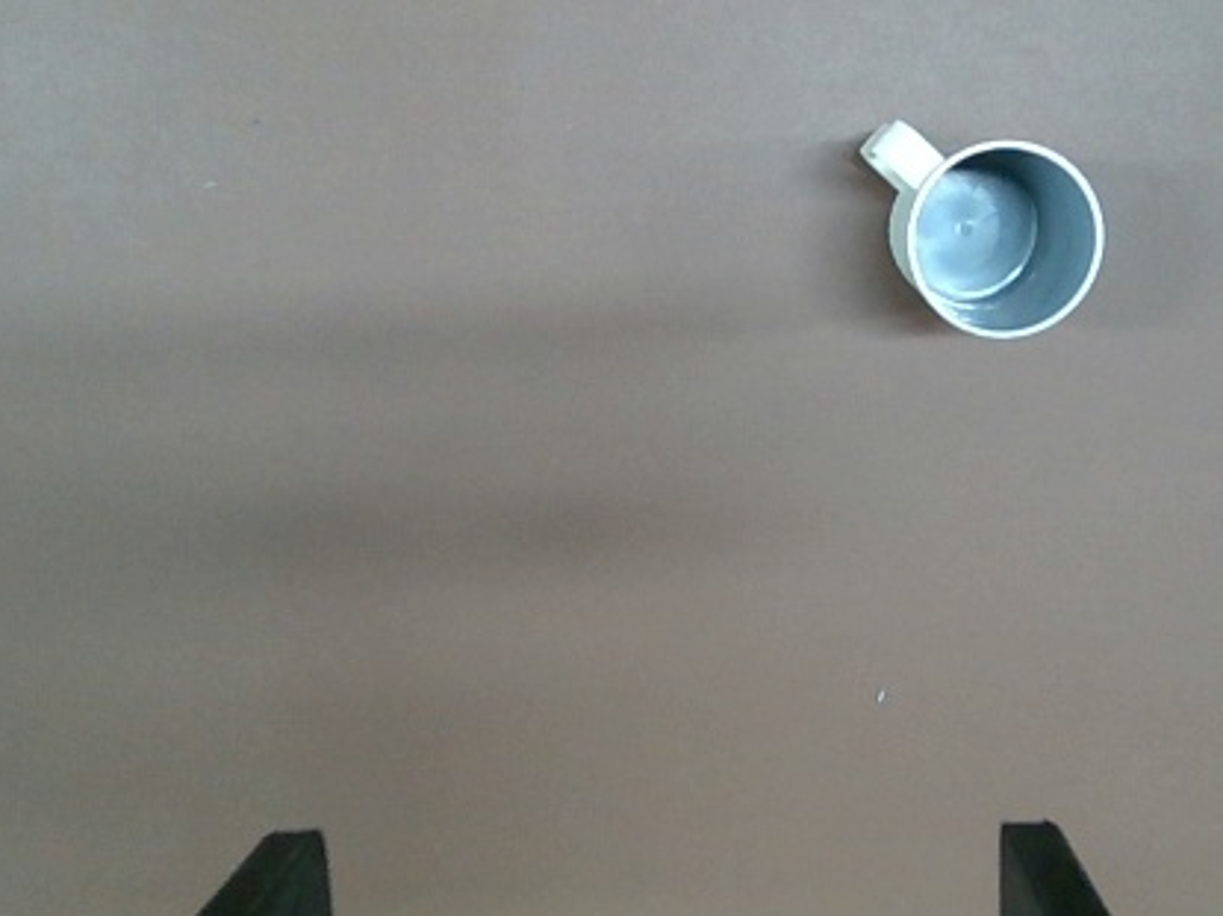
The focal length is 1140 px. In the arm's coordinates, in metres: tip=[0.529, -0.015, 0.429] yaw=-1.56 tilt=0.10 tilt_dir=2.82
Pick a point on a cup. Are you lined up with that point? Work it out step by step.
Cup: pixel (997, 240)
Where the gripper would land: (742, 366)
Gap right in the picture ≈ 0.124 m
Gap up in the picture ≈ 0.064 m
Picture right, in the arm's axes = (cos(yaw), sin(yaw)) = (cos(-1.56), sin(-1.56)) = (0.011, -1.000)
Picture up, in the arm's axes = (-sin(yaw), cos(yaw)) = (1.000, 0.011)
Move = gap right × picture right + gap up × picture up = 0.124 × (0.011, -1.000) + 0.064 × (1.000, 0.011) = (0.065, -0.123) m
Target = tip + move = (0.529, -0.015) + (0.065, -0.123) = (0.594, -0.138) m
Distance to move = √(0.065² + (-0.123)²) = 0.139 m
Lined up (within 0.02 m)? 0.139 ≥ 0.02, so no
